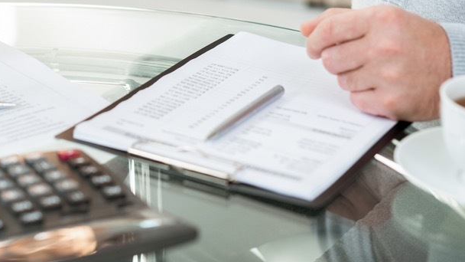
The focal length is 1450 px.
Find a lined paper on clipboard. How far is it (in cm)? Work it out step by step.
Pixel: (257, 142)
Edge pixels: (78, 123), (398, 129)
Span in the image = √((398 - 78)² + (129 - 123)²) = 320 px
True span ≈ 25.9 cm
Distance from the camera = focal length · true span / span in the image = 1450 · 25.9 / 320 = 117.4 cm
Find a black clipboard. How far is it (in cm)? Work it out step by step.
Pixel: (227, 179)
Edge pixels: (62, 132), (353, 177)
Span in the image = √((353 - 62)² + (177 - 132)²) = 294 px
True span ≈ 22.7 cm
Distance from the camera = focal length · true span / span in the image = 1450 · 22.7 / 294 = 112.0 cm
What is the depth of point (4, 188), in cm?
105.1
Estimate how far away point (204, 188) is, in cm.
111.0
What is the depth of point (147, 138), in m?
1.153
